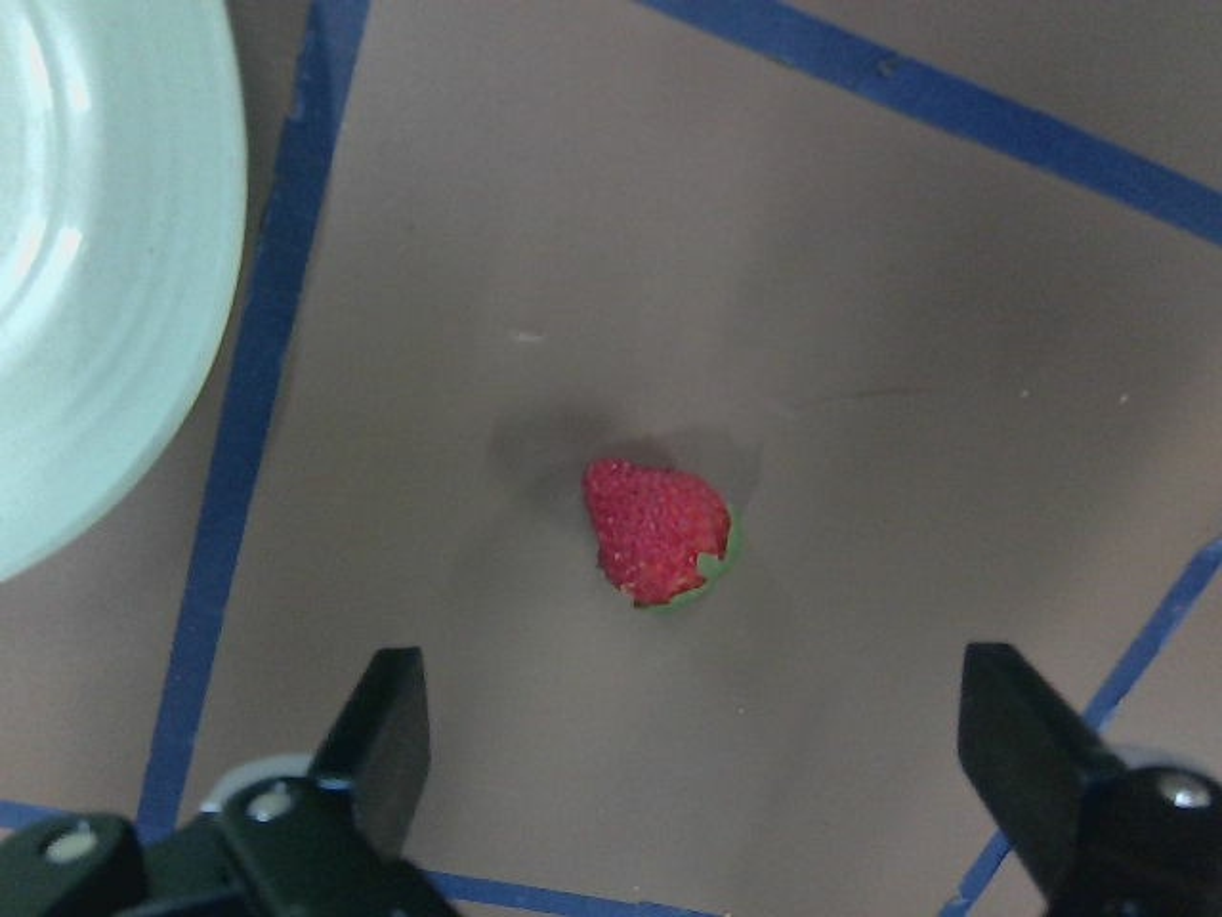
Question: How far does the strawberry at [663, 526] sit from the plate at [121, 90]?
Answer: 5.1 inches

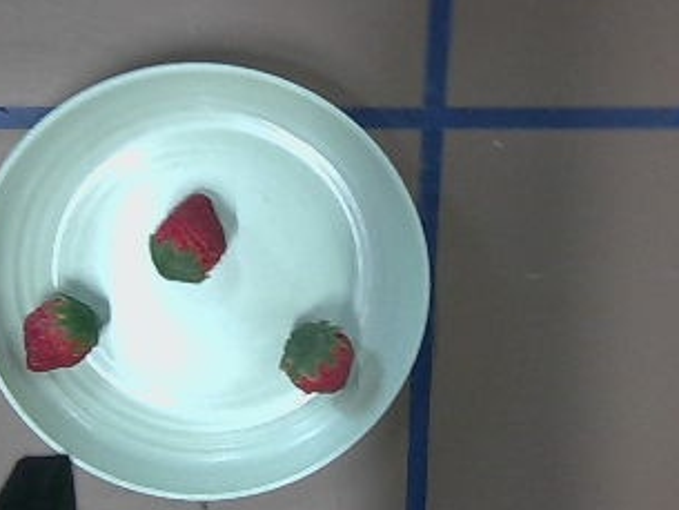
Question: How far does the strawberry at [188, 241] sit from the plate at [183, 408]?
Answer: 3.6 inches

